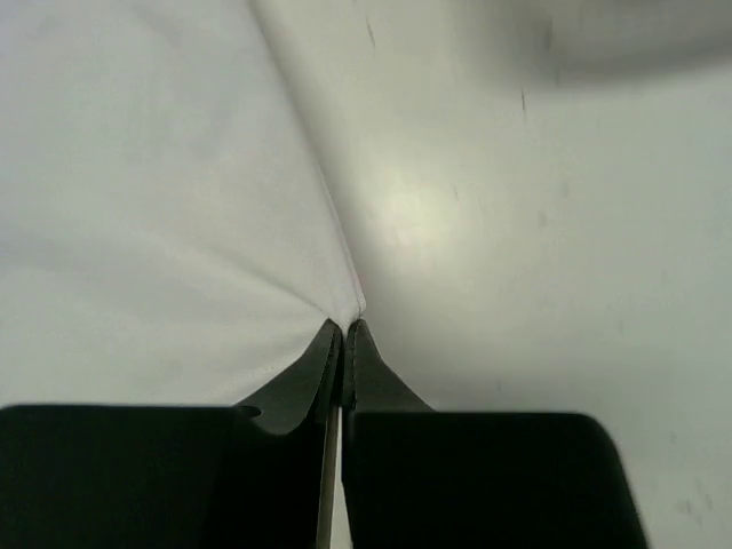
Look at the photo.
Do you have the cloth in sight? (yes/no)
yes
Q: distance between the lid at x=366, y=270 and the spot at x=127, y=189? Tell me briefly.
I don't see any lid in this image.
